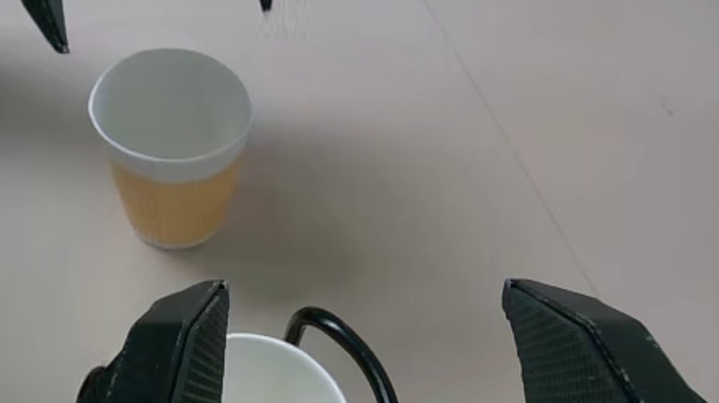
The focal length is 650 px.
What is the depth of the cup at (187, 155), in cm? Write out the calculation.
Physical size ≈ 9.9 cm
Edge pixels: (148, 50), (216, 231)
Size in the image = √((216 - 148)² + (231 - 50)²) = 193 px
Depth = focal length × physical size / size in the image = 650 × 9.9 / 193 = 33.3 cm
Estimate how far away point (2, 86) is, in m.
0.40
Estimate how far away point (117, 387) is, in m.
0.07
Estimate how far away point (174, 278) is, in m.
0.34
